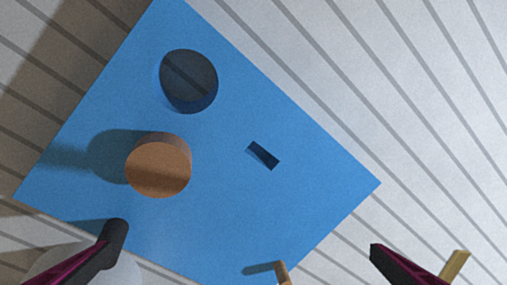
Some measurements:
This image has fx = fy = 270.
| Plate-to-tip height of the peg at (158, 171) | 1.6 centimeters |
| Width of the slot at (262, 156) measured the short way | 0.9 centimeters |
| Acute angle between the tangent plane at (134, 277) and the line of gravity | 0 degrees |
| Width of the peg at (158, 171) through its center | 3.4 centimeters |
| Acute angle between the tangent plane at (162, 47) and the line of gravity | 90 degrees |
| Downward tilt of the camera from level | 66 degrees |
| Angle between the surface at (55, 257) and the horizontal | 90 degrees |
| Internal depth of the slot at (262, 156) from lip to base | 1.4 centimeters |
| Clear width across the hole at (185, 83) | 3.5 centimeters |
